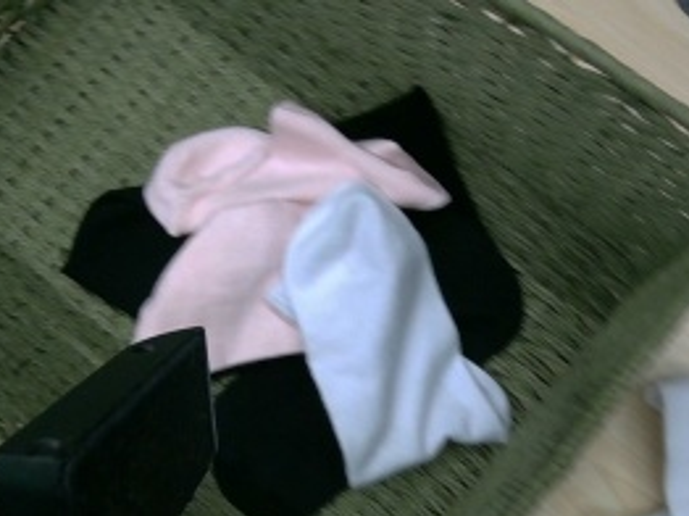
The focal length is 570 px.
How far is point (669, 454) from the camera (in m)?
0.286
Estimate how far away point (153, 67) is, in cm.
33.1
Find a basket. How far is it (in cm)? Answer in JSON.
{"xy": [32, 96], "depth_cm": 33.3}
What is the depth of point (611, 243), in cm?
29.5
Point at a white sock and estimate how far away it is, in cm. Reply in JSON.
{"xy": [408, 398], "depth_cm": 26.9}
